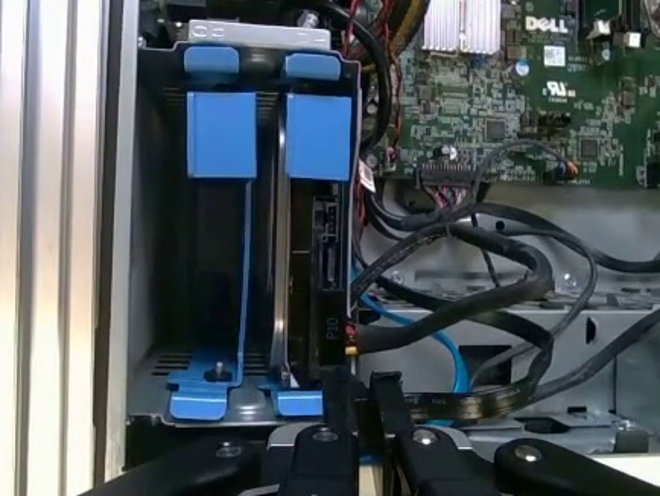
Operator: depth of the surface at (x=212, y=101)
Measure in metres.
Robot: ~0.180 metres
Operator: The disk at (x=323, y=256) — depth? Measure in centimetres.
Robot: ~19.3 centimetres
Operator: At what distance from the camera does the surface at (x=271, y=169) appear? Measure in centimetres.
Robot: ~19.8 centimetres
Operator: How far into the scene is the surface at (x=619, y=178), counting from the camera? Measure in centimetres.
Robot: ~35.6 centimetres
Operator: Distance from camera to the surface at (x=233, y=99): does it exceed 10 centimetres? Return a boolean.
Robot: True
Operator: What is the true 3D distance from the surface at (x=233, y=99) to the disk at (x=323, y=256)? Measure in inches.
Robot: ~2.2 inches
